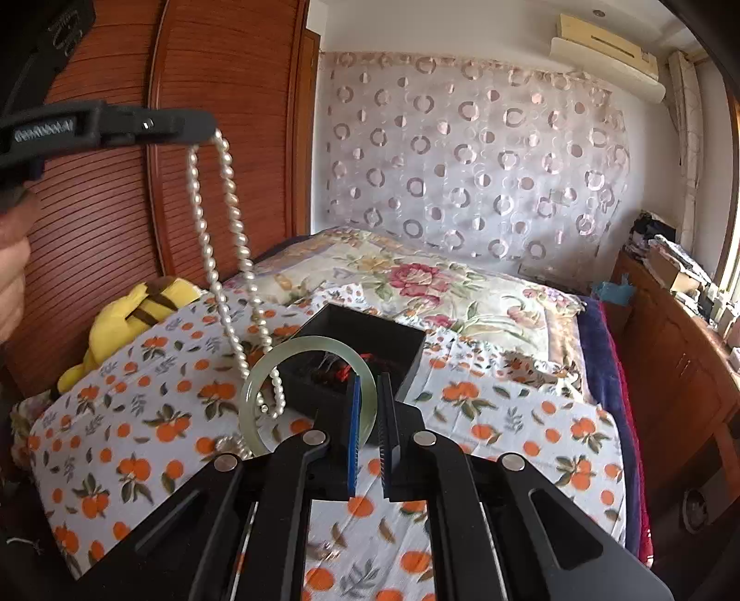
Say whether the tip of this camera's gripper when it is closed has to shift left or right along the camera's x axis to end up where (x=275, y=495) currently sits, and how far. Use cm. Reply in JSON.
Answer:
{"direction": "left", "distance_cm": 2.3}

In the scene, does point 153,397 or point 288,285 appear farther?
point 288,285

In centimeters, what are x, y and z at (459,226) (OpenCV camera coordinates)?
(65.6, -61.6, 192.4)

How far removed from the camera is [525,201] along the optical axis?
1.63m

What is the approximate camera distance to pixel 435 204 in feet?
6.29

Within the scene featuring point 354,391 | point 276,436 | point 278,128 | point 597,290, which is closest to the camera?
point 354,391

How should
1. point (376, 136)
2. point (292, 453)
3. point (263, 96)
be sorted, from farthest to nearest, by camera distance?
1. point (376, 136)
2. point (263, 96)
3. point (292, 453)

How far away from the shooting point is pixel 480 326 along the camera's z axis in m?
0.90

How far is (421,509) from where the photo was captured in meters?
0.19

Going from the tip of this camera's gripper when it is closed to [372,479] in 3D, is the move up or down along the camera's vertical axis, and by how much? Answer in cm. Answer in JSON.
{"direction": "down", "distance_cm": 10.9}

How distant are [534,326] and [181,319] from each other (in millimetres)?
1045

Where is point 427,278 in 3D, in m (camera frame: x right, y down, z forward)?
(0.246, -0.142, 1.167)

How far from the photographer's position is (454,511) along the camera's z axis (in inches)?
1.93

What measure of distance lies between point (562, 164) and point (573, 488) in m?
1.97

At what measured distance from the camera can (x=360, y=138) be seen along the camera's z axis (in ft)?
6.17

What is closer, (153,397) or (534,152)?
(153,397)

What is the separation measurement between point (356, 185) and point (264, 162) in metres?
1.14

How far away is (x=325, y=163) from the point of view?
6.843 ft

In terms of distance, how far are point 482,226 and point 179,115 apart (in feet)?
6.71

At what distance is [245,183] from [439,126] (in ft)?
4.55

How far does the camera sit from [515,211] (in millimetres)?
1696

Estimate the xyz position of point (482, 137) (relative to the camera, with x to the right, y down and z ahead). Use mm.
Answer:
(765, -1175, 1541)

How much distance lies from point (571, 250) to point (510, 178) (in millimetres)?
657

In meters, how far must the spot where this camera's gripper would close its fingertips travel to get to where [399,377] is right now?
0.18

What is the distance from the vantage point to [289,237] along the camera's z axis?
1396mm

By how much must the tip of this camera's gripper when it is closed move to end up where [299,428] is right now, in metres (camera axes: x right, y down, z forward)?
(-0.069, 0.078, 0.129)

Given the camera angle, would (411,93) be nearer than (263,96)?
No
